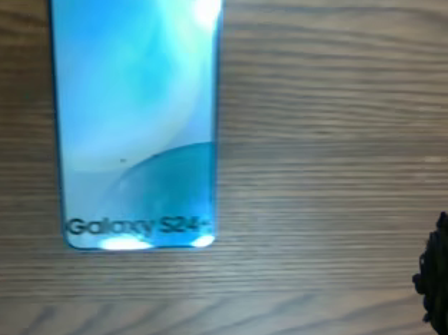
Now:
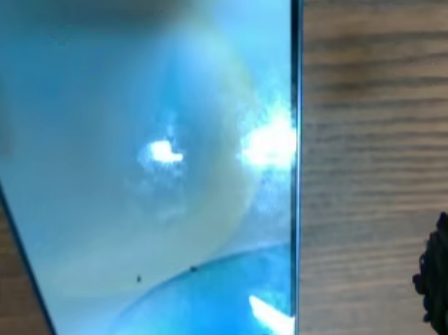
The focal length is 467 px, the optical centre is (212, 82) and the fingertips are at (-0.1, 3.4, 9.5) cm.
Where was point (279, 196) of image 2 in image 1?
[205, 115]
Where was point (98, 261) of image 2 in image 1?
[101, 144]
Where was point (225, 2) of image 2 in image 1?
out of view
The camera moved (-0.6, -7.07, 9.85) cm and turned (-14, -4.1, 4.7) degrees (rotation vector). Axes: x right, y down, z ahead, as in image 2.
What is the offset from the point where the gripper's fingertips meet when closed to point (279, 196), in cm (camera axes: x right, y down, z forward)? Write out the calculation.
Match in image 1: (205, 115)
Lens distortion: small
Corrected for the turn = (205, 115) rotated by (14, 4.1, -4.7) degrees = (237, -1)
Disparity in y = -1 - 196 = -197 px
Pixels from centre = -1 - 82 = -83 px
Depth = (focal length * move down - pixels from centre * move ahead) / disparity = (467 * (-7.07) - (-83) * 9.85) / (-197) = (-3301.69 - (-817.55)) / (-197) = -2484.14 / (-197) = 12.6 cm
Right of the camera = (x - centre x) * depth / focal length = (279 - 212) * 12.6 / 467 = 1.8 cm
Down from the camera = (y - centre y) * depth / focal length = (196 - 82) * 12.6 / 467 = 3.1 cm
Offset = (right, down, depth) - fingertips = (1.8, 3.1, 12.6) - (-0.1, 3.4, 9.5) = (1.9, -0.3, 3.1) cm
Would closing now pinch that exact spot? no
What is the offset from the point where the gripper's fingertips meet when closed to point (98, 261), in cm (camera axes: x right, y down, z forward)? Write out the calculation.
Match in image 1: (101, 144)
Lens distortion: small
Corrected for the turn = (101, 144) rotated by (14, 4.1, -4.7) degrees = (137, 37)
Disparity in y = 37 - 261 = -224 px
Pixels from centre = 37 - 82 = -45 px
Depth = (focal length * move down - pixels from centre * move ahead) / disparity = (467 * (-7.07) - (-45) * 9.85) / (-224) = (-3301.69 - (-443.25)) / (-224) = -2858.44 / (-224) = 12.8 cm
Right of the camera = (x - centre x) * depth / focal length = (98 - 212) * 12.8 / 467 = -3.1 cm
Down from the camera = (y - centre y) * depth / focal length = (261 - 82) * 12.8 / 467 = 4.9 cm
Offset = (right, down, depth) - fingertips = (-3.1, 4.9, 12.8) - (-0.1, 3.4, 9.5) = (-3.0, 1.5, 3.3) cm
Would closing now pinch that exact spot? no
